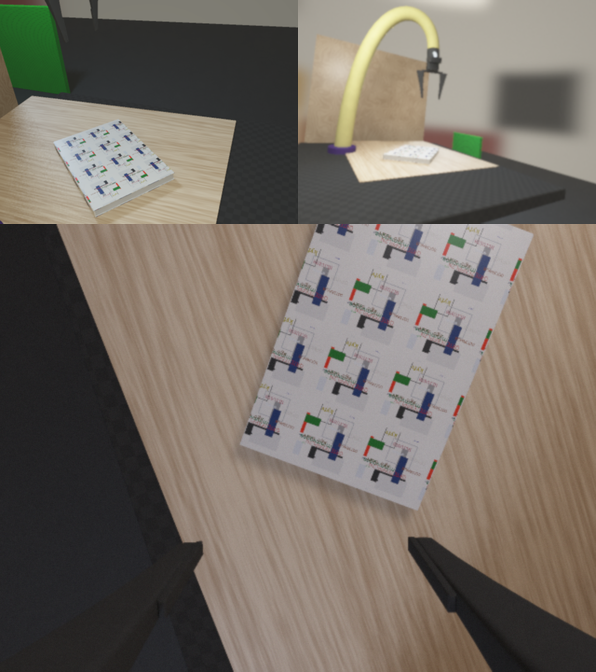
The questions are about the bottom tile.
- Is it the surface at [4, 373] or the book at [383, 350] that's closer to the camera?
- The book at [383, 350]
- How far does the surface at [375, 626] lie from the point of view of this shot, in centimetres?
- 39.8 cm
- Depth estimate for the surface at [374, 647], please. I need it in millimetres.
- 401 mm
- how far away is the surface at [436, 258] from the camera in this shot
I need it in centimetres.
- 34.0 cm
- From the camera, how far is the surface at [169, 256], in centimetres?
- 36.2 cm
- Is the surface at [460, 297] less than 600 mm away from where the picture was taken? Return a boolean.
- True
